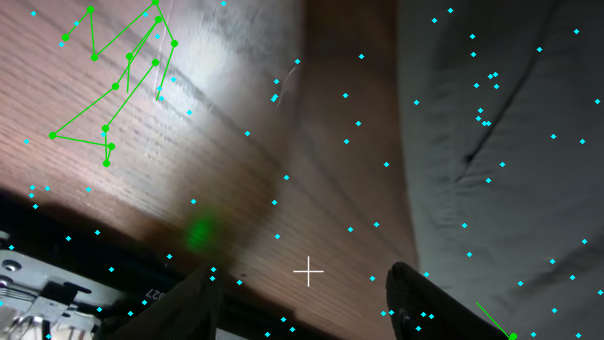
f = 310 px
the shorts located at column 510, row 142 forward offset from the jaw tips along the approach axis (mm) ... 73
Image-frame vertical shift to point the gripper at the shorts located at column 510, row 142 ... up
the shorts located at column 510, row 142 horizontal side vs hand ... right
